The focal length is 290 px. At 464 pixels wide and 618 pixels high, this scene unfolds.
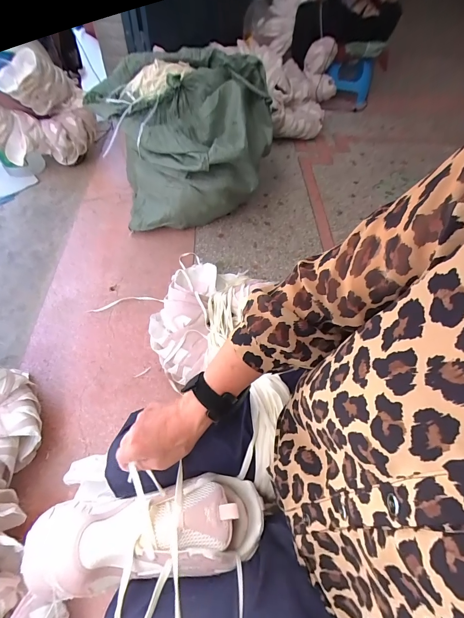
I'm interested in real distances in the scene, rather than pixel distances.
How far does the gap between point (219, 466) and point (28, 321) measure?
3.013 feet

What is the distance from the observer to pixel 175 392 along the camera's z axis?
875 mm

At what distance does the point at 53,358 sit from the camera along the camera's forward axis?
90.9 cm

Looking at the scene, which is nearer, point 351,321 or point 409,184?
point 351,321

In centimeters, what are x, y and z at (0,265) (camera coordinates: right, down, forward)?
(-89.9, -17.1, 114.1)

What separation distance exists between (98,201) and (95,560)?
1351 millimetres

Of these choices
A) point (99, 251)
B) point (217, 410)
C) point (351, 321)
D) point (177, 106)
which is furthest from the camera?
point (99, 251)

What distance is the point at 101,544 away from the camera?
0.34 meters

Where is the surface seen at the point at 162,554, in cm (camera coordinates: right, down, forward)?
(-7.9, 27.7, 33.1)

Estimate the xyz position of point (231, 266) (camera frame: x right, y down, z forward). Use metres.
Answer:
(-0.003, -0.170, 1.166)

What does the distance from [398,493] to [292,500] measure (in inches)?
6.79

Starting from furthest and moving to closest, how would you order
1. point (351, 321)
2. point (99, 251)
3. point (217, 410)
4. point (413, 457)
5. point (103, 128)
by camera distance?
point (103, 128) > point (99, 251) > point (217, 410) > point (351, 321) > point (413, 457)

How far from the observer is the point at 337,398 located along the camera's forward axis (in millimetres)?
238

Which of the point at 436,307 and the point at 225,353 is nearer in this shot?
the point at 436,307

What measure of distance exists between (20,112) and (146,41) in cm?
69.1

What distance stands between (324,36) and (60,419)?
2.43 meters

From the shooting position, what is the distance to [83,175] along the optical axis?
1.55 m

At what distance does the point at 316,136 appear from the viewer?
1.80m

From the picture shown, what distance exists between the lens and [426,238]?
20.0 centimetres

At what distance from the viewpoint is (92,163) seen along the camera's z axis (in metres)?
1.56

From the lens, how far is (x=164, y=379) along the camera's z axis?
2.931 ft

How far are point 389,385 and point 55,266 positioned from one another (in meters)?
1.25

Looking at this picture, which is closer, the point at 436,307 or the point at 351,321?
the point at 436,307
